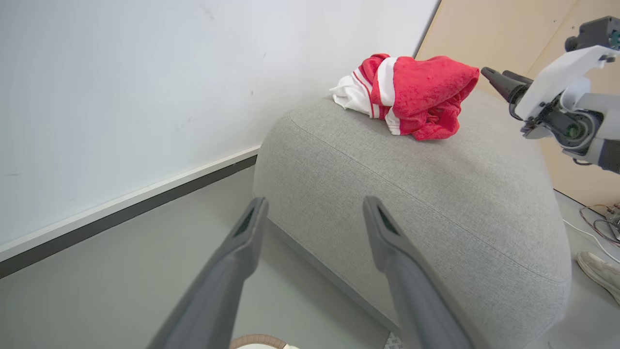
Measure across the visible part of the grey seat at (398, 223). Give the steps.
Actual size ≈ 54.0 cm
Opposite edges: (272, 229), (561, 217)
Apparent size = √((561 − 272)² + (229 − 217)²) = 289 px
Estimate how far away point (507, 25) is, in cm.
115.3
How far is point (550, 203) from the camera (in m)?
0.40
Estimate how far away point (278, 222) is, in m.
0.51
